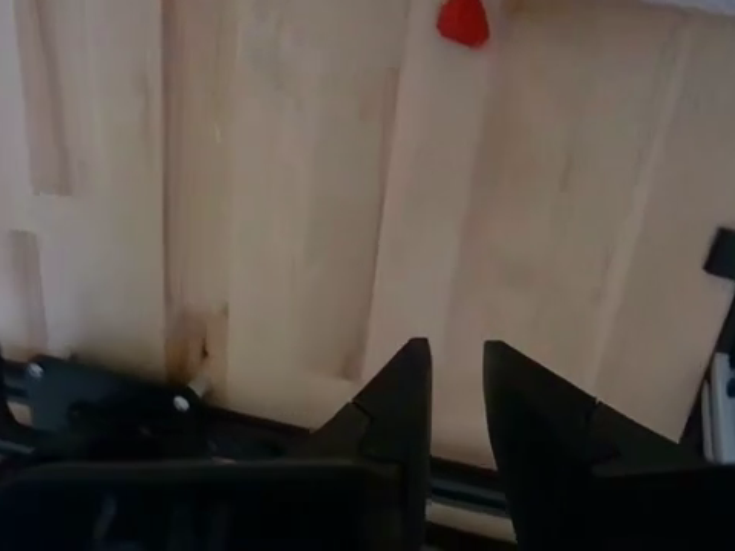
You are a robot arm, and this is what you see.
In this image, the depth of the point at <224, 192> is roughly 308 mm.
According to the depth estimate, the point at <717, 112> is 232 mm from the camera.
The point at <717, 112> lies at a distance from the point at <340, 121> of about 195 mm.
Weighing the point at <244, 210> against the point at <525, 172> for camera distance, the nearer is the point at <525, 172>.
